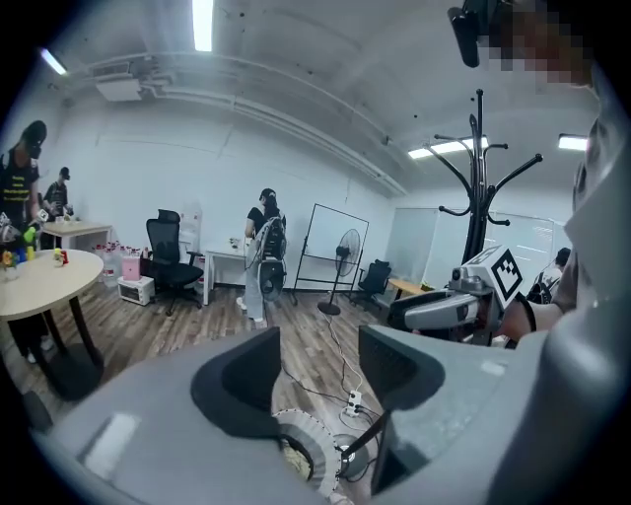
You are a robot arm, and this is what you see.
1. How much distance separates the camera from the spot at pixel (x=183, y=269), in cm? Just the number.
143.3
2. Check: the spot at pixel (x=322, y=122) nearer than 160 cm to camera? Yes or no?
No
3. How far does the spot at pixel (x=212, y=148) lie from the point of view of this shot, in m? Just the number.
1.653
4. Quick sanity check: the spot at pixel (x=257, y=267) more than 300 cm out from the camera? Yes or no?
No
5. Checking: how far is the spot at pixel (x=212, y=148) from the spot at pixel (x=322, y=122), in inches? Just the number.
74.8
